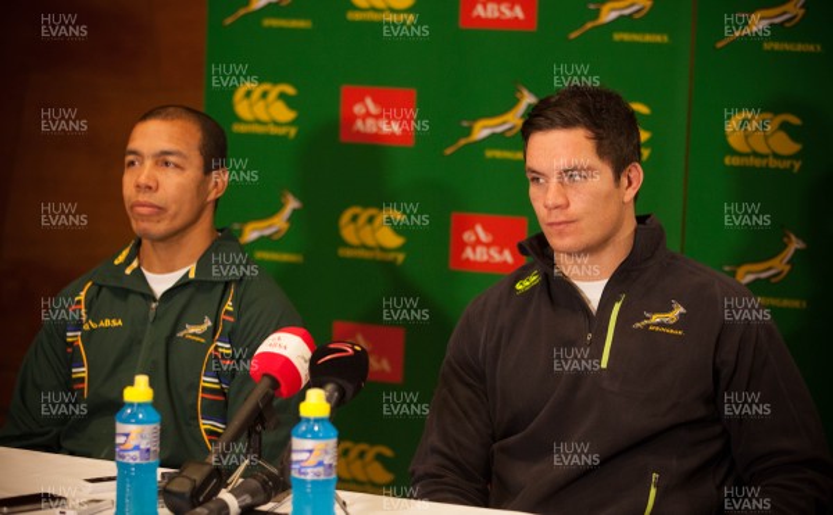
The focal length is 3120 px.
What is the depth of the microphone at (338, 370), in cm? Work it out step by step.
Edges: (333, 341), (333, 408)
Real size across the line of sight ≈ 9.4 cm
Size in pixels = 408 - 341 = 67 px
Depth = focal length × real size / size in pixels = 3120 × 9.4 / 67 = 437.7 cm
